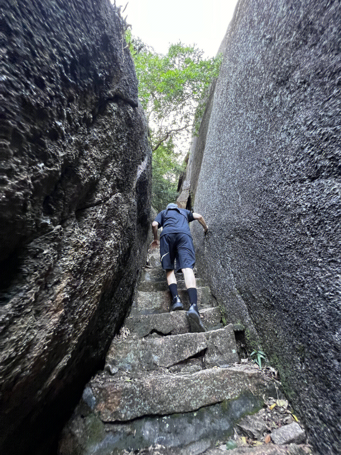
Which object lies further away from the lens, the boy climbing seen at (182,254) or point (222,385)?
The boy climbing seen at (182,254)
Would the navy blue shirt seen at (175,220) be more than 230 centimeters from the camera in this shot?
Yes
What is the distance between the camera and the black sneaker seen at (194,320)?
Around 200 centimeters
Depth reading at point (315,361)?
Around 131 centimeters
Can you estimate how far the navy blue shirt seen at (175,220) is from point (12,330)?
Around 204 centimeters
